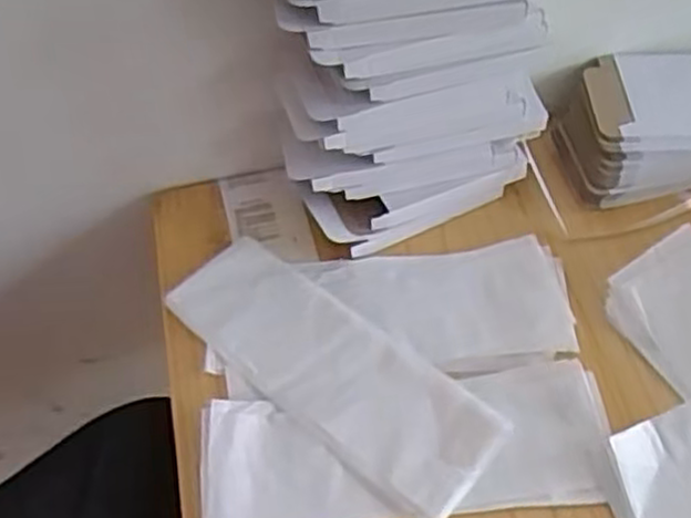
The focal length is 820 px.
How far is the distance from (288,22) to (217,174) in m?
0.227

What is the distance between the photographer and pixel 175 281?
0.615 m

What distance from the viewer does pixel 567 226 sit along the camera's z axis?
0.629 m

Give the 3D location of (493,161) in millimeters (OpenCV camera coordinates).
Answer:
(114, -76, 617)

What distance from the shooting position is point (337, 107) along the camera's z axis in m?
0.531

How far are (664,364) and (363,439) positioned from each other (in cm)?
21.2

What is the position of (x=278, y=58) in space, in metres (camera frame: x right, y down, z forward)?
(-0.049, -0.149, 0.595)

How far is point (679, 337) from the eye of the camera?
0.554 metres

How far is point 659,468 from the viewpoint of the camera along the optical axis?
510mm

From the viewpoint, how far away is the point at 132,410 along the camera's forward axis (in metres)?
0.588

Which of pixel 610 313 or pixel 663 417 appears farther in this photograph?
pixel 610 313

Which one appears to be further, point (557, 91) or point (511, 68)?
point (557, 91)

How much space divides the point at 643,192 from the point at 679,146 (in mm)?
46

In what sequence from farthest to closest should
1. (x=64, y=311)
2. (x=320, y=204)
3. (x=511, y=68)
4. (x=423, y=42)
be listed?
(x=64, y=311), (x=320, y=204), (x=511, y=68), (x=423, y=42)

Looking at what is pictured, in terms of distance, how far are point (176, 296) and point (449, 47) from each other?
266 millimetres

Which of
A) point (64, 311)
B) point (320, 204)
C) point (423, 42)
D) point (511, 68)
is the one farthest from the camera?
point (64, 311)

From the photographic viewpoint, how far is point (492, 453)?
20.68 inches

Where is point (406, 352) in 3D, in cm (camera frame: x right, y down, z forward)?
(4.4, 6.3, 57.7)

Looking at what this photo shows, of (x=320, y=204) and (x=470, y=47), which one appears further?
(x=320, y=204)

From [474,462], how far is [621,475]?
0.090m

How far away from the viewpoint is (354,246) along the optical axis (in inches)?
24.46

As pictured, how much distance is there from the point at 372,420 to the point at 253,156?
0.245 meters

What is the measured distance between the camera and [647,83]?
0.687 metres
